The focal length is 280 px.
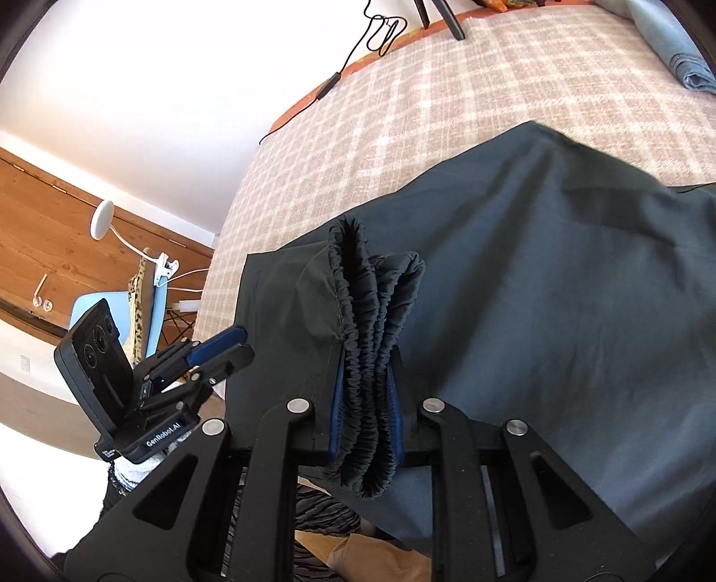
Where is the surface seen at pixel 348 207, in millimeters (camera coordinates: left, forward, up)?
(11, 252, 71)

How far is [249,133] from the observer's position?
686 mm

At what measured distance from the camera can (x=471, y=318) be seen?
0.127 m

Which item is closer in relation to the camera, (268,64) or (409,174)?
(409,174)

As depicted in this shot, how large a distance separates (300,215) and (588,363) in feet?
1.001

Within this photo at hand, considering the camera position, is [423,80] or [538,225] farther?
[423,80]

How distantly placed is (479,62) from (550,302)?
0.270 meters

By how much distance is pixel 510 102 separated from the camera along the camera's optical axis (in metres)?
0.169

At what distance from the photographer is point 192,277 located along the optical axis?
1476 millimetres

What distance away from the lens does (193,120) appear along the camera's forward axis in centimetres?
61.5

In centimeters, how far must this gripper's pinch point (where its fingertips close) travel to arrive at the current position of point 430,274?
6.2

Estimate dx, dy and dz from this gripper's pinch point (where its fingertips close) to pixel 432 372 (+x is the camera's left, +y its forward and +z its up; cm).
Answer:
(-3.6, 0.4, -0.9)

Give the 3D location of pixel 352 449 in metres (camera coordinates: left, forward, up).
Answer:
(0.003, 0.094, -0.064)

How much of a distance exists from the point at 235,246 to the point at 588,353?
1.582ft

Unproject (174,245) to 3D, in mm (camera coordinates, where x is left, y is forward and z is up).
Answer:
(1154, 1441, 241)

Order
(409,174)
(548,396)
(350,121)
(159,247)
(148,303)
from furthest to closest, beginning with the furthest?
(159,247) > (148,303) > (350,121) > (409,174) > (548,396)

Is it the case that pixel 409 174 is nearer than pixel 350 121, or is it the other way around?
pixel 409 174

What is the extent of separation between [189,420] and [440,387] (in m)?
0.144

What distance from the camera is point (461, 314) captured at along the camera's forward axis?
0.133 metres

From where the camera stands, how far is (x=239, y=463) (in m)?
0.061

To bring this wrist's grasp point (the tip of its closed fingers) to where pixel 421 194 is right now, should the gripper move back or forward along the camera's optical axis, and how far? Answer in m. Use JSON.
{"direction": "forward", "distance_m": 0.055}

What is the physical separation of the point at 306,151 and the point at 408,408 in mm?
390

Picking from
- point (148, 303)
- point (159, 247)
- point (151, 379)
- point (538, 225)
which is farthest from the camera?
point (159, 247)

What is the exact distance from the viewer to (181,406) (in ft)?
0.412

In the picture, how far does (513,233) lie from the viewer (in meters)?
0.129

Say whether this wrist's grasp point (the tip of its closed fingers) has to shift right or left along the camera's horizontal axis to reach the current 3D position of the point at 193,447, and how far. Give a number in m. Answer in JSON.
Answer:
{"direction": "left", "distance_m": 0.044}
